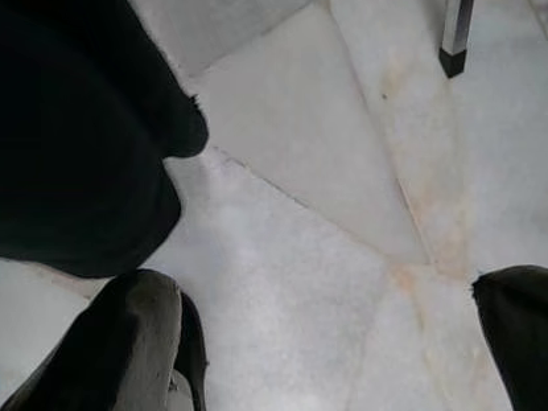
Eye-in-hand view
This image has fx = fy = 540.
How far does the marble floor at (x=358, y=189) sit from the spot at (x=317, y=328)?
Answer: It comes to 16.9 cm.
If I drew a straight line from the spot at (x=473, y=186) to the spot at (x=457, y=118), how long would it be?
Answer: approx 8.7 cm
What depth does the camera see the marble floor at (x=358, y=189) at?
Answer: About 63.0 cm.
What's the distance to the spot at (x=320, y=218) from the camera position?
Answer: I'd say 63.9 cm.
What distance is the spot at (x=477, y=139) from the camera at?
Answer: Depth: 65.9 cm.
I'd like the distance from the camera to the spot at (x=457, y=118).
Answer: Close to 66.6 cm.
